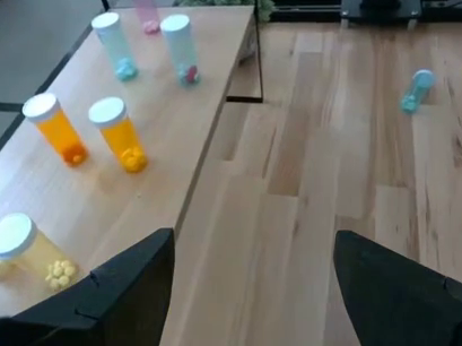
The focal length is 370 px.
(1) Camera's-eye view: which sideways move, right or left, would carry the gripper clear of the pink bottle located at column 147, row 16?
Solution: right
(2) If the white cap located at column 11, row 236 were turned to face away from the pink bottle located at column 147, row 16, which way would it face in the image, left or right?
Solution: left
(3) Moving your eyes downward from the top of the picture, which do you hit first: the white cap located at column 11, row 236 or the pink bottle located at column 147, row 16?
Solution: the pink bottle
